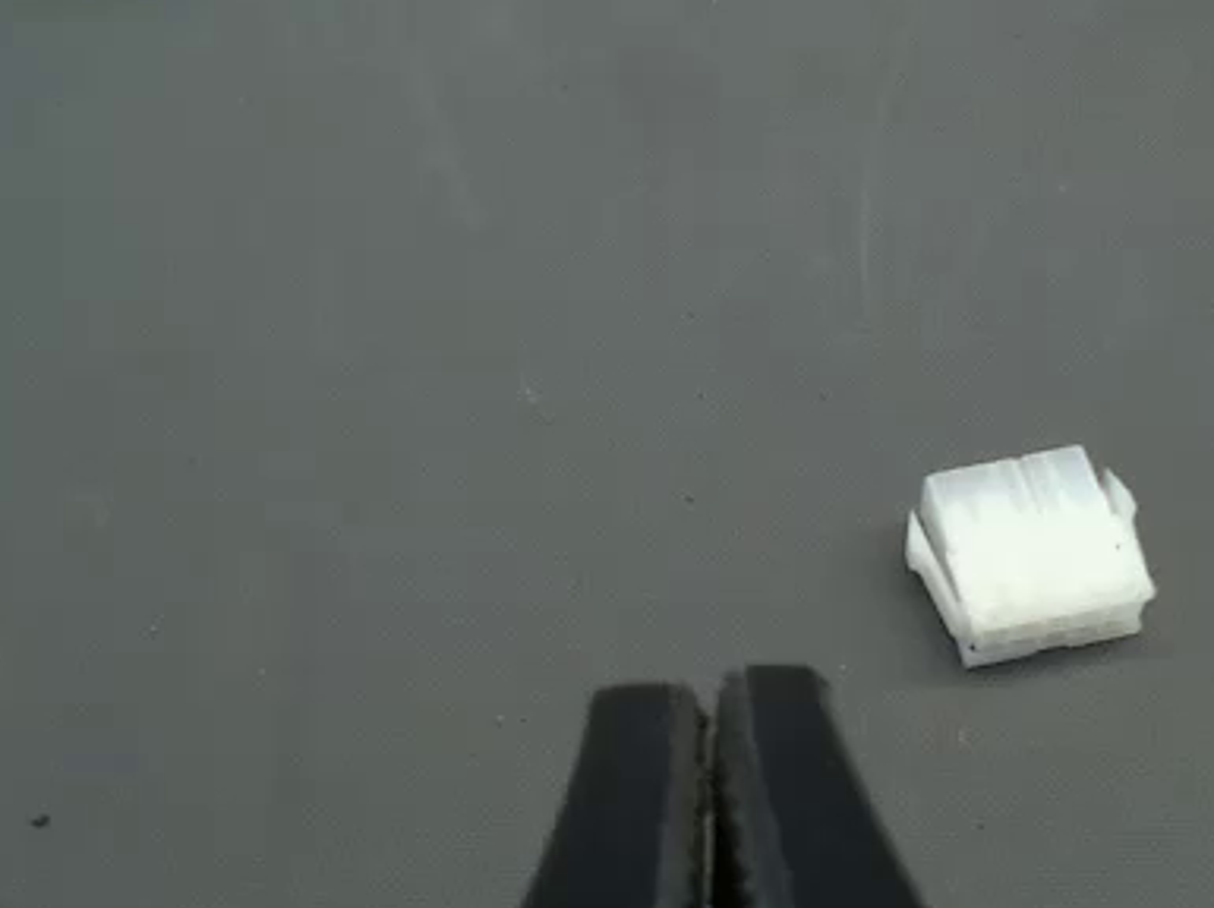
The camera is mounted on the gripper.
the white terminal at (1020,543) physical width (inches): 1.1
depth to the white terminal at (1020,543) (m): 0.257
